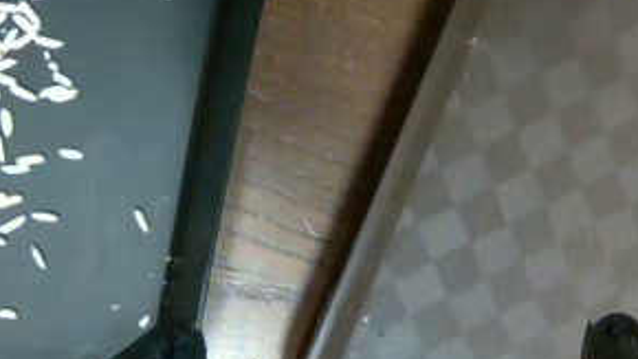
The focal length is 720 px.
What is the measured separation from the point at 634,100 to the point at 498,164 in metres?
0.046

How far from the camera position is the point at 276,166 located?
0.650 feet

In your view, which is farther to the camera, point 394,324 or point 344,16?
point 394,324

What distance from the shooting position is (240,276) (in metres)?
0.205

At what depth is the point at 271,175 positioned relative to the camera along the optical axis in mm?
199

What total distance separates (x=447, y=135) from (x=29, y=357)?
12.6cm

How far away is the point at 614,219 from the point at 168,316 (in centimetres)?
13.3

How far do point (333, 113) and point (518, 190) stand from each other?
0.059m

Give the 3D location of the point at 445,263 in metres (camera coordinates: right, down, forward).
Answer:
(0.037, 0.024, 0.209)

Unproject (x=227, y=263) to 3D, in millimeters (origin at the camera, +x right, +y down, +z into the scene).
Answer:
(-25, 22, 204)

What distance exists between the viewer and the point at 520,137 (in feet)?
0.665

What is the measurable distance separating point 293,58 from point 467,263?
78mm

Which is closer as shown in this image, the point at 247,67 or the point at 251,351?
the point at 247,67

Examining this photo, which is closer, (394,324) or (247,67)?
(247,67)

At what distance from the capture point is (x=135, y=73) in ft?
0.609

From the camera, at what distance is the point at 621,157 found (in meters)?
0.208

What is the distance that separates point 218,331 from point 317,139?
60 mm

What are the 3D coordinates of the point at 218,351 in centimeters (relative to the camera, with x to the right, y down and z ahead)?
(-2.7, 4.7, 21.0)

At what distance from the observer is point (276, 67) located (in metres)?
0.191

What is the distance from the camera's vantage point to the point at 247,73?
7.49 inches

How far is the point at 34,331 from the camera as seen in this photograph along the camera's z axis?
7.85 inches
